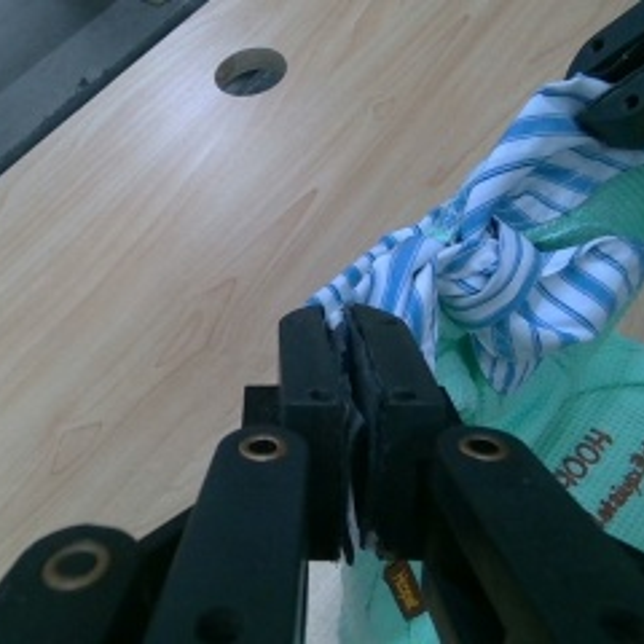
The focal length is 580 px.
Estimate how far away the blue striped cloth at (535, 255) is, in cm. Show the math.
Actual size ≈ 4.4 cm
Edge pixels: (467, 181), (602, 328)
Size in the image = √((602 − 467)² + (328 − 181)²) = 200 px
Depth = focal length × actual size ÷ size in the image = 580 × 4.4 ÷ 200 = 12.8 cm
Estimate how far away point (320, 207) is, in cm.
32.1
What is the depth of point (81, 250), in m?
0.334
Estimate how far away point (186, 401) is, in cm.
27.7
